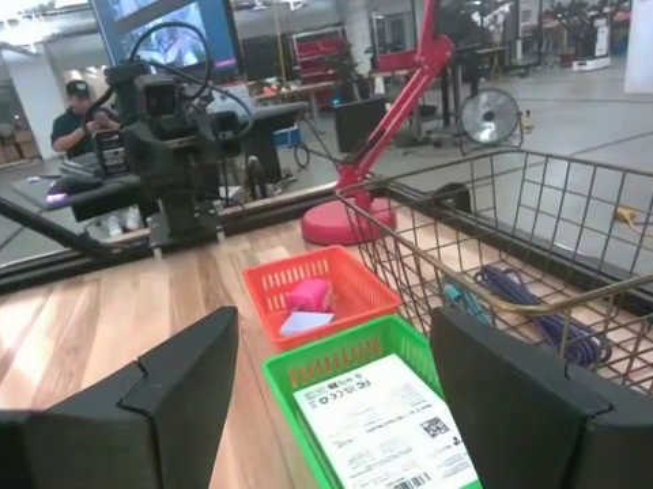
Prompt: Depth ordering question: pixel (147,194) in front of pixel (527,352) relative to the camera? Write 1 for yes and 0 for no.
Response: 0

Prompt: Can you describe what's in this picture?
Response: A gripper hovers over a wooden table holding small plastic baskets and a wire basket, with robotic equipment and a person in a workshop behind.

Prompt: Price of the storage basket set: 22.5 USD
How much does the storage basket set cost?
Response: 22.5 USD

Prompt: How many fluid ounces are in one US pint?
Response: There are 16 US fluid ounces in one US pint.

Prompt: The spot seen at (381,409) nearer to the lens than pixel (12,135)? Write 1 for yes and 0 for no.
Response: 1

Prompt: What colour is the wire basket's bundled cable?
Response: Dark blue or purple

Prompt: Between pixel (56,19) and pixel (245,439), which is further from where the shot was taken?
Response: Pixel (56,19).

